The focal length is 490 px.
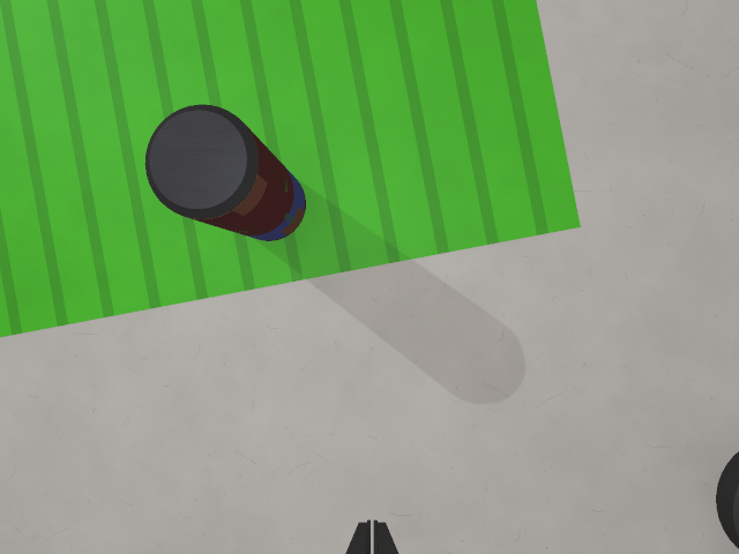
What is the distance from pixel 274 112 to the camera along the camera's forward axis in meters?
0.358

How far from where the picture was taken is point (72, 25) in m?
0.365

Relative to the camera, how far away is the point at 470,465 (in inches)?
13.77

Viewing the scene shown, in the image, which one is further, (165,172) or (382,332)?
(382,332)

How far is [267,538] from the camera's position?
0.356m

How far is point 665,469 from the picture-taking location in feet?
1.127

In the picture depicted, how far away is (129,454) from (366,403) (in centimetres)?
17.8

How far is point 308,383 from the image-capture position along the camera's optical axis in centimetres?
35.6

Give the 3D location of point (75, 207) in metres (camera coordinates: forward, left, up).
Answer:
(0.364, 0.217, 0.051)

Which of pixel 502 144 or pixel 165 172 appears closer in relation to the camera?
pixel 165 172

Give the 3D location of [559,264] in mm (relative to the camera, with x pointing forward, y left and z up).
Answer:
(348, -134, 9)

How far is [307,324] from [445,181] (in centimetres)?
14.2

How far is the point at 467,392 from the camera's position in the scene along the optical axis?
35.0 centimetres

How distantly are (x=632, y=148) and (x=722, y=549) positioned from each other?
0.285m

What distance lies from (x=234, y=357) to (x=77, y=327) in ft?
0.391

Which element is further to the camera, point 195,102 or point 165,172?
point 195,102

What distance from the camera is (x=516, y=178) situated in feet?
1.147
